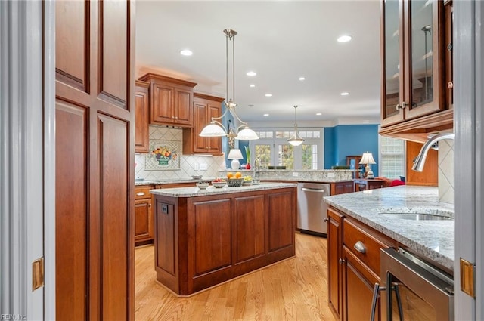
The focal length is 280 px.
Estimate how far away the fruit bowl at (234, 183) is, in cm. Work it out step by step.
Endpoints: (227, 182), (243, 182)
Real span ≈ 18.6 cm
Span in pixels = 243 − 227 = 16 px
Distance from the camera = focal length × real span ÷ span in pixels = 280 × 18.6 ÷ 16 = 325.5 cm
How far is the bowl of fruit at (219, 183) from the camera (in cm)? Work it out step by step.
Endpoints: (211, 183), (226, 183)
Real span ≈ 15.7 cm
Span in pixels = 226 − 211 = 15 px
Distance from the camera = focal length × real span ÷ span in pixels = 280 × 15.7 ÷ 15 = 293.1 cm
